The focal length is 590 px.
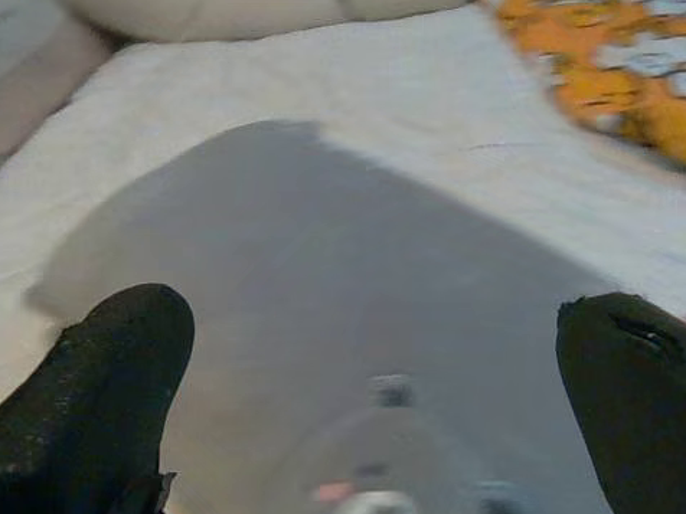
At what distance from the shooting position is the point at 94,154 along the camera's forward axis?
76.4cm

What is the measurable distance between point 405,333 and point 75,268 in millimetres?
243

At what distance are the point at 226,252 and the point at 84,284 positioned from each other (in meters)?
0.123

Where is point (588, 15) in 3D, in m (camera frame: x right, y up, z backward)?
(0.388, 0.382, -0.964)

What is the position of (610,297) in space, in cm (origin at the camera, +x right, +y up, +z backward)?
(4.2, -0.7, -9.6)

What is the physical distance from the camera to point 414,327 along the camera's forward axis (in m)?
0.254

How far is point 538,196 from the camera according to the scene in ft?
1.928

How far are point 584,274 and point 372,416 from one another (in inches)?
5.50

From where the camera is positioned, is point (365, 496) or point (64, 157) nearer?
point (365, 496)

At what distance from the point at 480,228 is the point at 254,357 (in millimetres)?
140

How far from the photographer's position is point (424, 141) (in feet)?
2.302

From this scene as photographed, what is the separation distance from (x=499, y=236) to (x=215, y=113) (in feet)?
1.990

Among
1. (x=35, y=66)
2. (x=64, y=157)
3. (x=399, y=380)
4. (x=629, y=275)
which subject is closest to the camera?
(x=399, y=380)

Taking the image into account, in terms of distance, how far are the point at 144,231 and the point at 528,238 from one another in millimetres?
218

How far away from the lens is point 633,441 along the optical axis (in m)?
0.079

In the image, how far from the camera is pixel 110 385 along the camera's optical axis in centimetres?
6.9

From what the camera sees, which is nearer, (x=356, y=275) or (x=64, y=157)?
(x=356, y=275)

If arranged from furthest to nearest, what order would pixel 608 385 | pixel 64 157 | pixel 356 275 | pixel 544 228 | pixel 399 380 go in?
pixel 64 157
pixel 544 228
pixel 356 275
pixel 399 380
pixel 608 385

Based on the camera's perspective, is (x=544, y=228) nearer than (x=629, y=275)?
No

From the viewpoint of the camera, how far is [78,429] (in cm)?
6.2

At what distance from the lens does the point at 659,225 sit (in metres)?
0.533

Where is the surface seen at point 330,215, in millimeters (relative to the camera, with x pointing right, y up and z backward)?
(-7, 22, -319)

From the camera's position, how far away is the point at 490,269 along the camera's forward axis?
28.5 cm
